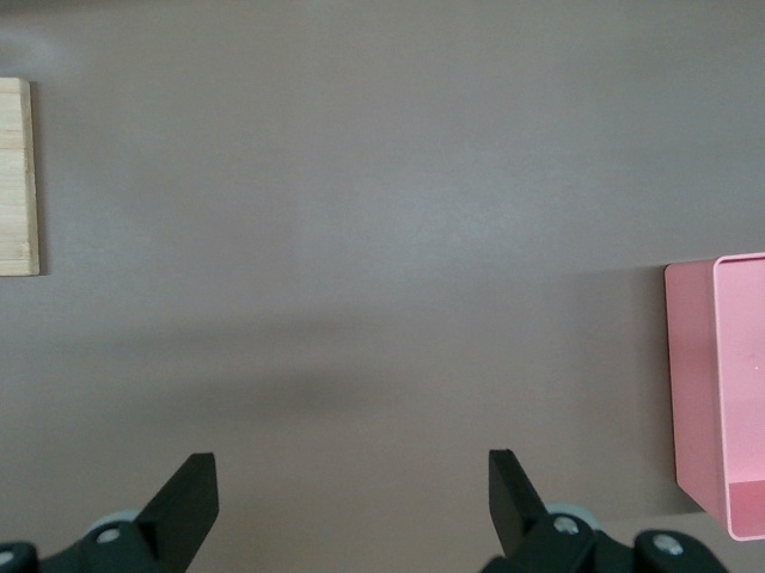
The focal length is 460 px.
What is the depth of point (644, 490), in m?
0.61
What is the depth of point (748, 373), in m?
0.60
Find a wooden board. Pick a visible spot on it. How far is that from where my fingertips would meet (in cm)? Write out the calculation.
Where the fingertips would meet: at (354, 456), depth ≈ 16.4 cm
Wooden board: at (19, 259), depth ≈ 56.5 cm
Ahead = object depth − fingertip depth = 56.5 − 16.4 = 40.1 cm
Right of the fingertips ≈ -44.0 cm
Down from the fingertips ≈ -9.5 cm
Straight-line distance = √(ahead² + right² + down²) = √(40.1² + (-44.0)² + (-9.5)²) = 60.3 cm
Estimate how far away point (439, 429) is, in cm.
59.9
